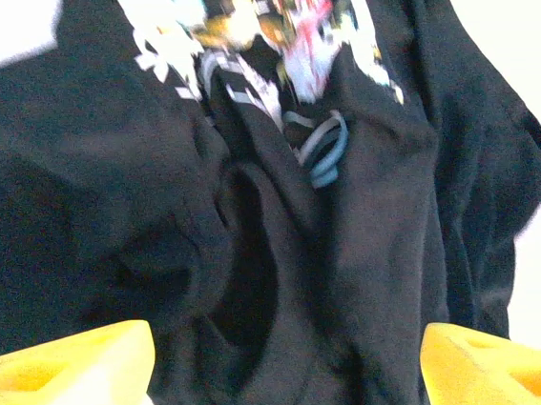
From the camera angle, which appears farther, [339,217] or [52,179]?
[339,217]

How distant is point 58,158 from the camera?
15.3 centimetres

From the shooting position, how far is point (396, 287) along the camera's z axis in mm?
174

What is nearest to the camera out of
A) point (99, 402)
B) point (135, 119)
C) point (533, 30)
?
point (99, 402)

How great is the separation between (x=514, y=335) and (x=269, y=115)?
282 mm

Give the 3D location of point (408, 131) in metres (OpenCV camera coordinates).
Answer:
(0.085, -0.044, 0.224)

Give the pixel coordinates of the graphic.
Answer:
[262,25]

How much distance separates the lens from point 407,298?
17.2 cm

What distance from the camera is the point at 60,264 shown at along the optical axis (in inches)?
6.45

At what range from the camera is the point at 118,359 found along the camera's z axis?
0.256 ft

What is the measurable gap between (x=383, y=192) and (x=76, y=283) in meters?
0.155

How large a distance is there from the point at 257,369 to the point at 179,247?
64 mm

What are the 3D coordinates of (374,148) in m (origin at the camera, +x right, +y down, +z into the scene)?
(0.060, -0.031, 0.211)

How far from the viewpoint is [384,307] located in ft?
0.551

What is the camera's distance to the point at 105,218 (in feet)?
0.516

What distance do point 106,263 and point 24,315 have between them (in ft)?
0.148

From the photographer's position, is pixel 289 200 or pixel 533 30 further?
pixel 533 30

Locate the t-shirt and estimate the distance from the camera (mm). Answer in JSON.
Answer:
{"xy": [377, 225], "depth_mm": 188}

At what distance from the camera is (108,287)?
162mm
